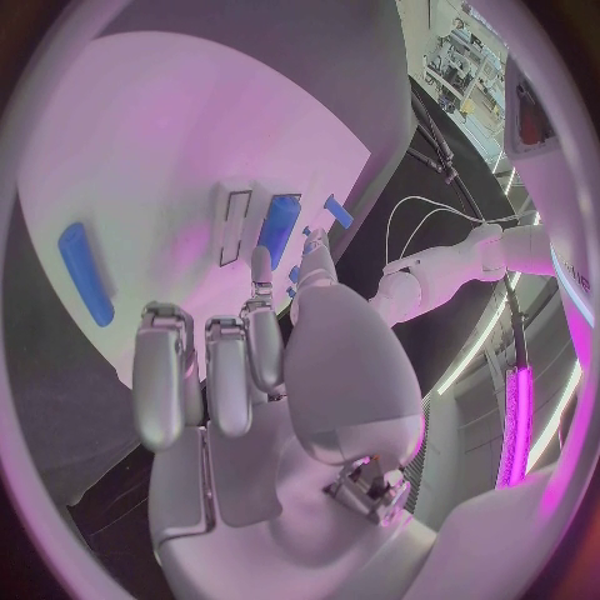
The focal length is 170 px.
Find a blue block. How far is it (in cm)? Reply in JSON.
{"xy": [284, 211], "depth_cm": 12.7}
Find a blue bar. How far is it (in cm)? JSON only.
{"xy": [331, 205], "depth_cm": 21.8}
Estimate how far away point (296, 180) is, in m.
0.15
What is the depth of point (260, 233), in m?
0.14
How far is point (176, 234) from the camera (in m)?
0.09
